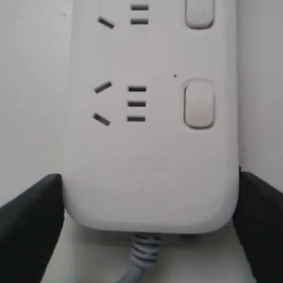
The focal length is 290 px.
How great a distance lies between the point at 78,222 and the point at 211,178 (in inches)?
2.10

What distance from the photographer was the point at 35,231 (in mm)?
89

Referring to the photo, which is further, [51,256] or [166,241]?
[166,241]

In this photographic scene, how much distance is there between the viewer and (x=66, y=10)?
0.154 metres

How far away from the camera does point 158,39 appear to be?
0.117 meters

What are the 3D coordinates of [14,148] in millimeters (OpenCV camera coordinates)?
(-64, 3, 149)

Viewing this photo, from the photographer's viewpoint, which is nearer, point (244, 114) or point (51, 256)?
point (51, 256)

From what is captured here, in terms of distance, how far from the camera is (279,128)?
0.468 ft

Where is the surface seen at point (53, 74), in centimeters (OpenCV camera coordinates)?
(-4.6, -3.5, 15.1)

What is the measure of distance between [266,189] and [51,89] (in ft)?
0.365

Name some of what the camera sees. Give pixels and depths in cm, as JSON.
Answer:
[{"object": "power strip", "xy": [148, 135], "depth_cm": 11.2}]

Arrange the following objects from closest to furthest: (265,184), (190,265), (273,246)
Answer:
(273,246) < (265,184) < (190,265)

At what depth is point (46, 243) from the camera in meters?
0.087

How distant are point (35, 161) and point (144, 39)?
0.264 feet

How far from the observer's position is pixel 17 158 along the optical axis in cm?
14.8

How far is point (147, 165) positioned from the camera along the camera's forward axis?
4.38 inches

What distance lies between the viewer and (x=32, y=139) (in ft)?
0.488

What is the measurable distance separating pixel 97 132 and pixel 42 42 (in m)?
0.071
